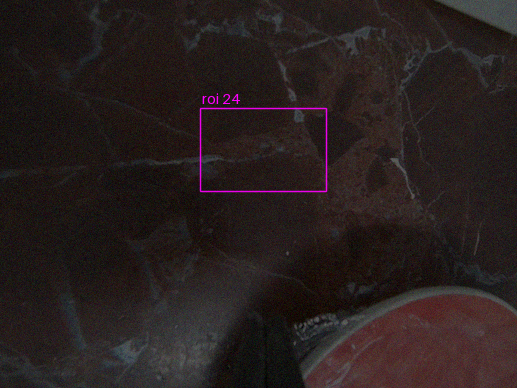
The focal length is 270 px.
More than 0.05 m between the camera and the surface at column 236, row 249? Yes
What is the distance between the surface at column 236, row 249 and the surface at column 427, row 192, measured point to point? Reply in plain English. It's about 0.113 m.
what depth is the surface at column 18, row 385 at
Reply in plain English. The surface at column 18, row 385 sits about 0.111 m away.
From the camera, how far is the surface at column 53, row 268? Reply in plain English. Approximately 0.109 m.
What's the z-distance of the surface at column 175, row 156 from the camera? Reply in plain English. Close to 0.115 m.
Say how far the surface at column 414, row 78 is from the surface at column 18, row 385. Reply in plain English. Looks like 0.219 m.
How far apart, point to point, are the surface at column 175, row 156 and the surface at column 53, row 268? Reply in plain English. roughly 0.060 m
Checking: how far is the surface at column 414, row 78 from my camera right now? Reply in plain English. Maybe 0.143 m.
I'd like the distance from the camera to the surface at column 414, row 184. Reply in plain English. 0.152 m, roughly.
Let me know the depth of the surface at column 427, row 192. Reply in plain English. The surface at column 427, row 192 sits about 0.155 m away.
